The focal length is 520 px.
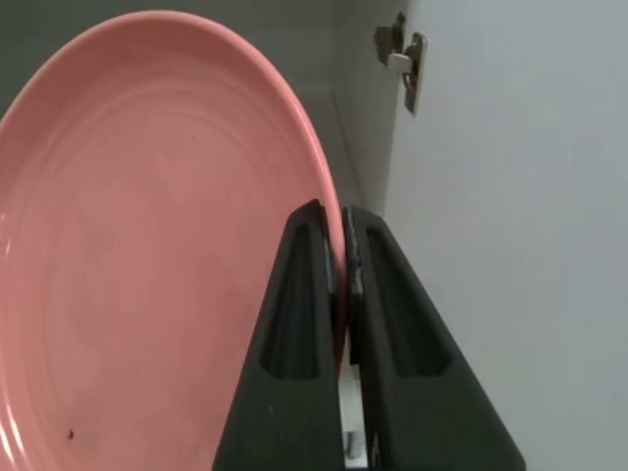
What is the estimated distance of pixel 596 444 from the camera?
27.1 cm

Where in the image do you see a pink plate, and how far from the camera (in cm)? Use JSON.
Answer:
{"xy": [129, 250], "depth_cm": 16.7}

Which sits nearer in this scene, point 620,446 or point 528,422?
point 620,446

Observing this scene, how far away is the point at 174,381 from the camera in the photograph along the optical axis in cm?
15.9

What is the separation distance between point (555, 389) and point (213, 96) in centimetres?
25.8

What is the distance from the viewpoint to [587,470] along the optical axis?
280 millimetres

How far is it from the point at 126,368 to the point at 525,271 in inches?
9.18

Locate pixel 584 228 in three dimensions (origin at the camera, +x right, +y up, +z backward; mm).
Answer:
(132, 3, -258)

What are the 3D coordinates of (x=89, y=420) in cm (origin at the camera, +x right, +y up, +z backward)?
(-7.4, -6.1, -16.9)

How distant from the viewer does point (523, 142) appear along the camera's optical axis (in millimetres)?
295

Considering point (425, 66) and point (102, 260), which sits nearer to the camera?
point (102, 260)

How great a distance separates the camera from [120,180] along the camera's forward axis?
0.545 feet

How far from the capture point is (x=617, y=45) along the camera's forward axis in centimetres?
22.9

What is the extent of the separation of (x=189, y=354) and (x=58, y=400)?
0.184 feet

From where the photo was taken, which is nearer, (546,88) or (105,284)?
(105,284)

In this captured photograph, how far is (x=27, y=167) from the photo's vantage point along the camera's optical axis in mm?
171

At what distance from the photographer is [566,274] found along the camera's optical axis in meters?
0.28

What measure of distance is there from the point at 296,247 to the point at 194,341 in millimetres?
68
